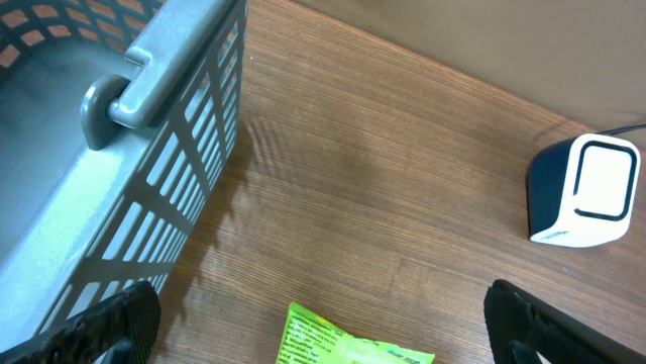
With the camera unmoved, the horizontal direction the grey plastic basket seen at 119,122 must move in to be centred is right.
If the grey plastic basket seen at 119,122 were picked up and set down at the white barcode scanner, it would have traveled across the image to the right.
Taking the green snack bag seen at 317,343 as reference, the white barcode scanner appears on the right side in the photo.
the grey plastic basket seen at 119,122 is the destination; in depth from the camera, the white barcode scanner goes closer
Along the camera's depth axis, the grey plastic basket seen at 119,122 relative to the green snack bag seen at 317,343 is closer.
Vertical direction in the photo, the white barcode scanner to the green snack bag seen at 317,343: down.
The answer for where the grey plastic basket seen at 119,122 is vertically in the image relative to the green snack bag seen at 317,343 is up.
